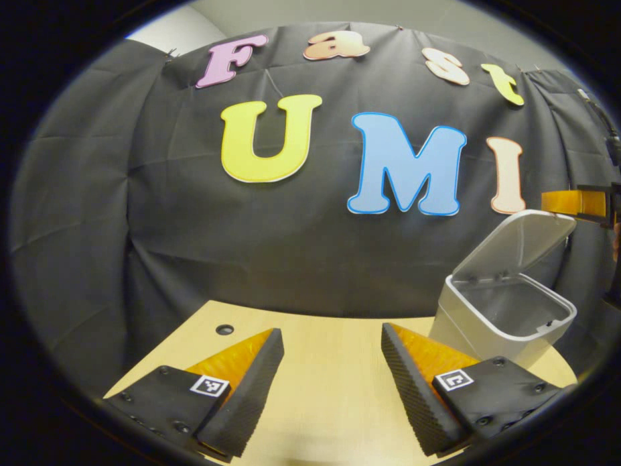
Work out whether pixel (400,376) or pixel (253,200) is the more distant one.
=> Pixel (253,200), by depth.
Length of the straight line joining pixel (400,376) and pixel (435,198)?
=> approx 603 mm
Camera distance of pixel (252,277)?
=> Close to 668 mm.
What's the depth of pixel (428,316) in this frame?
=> 621 mm.
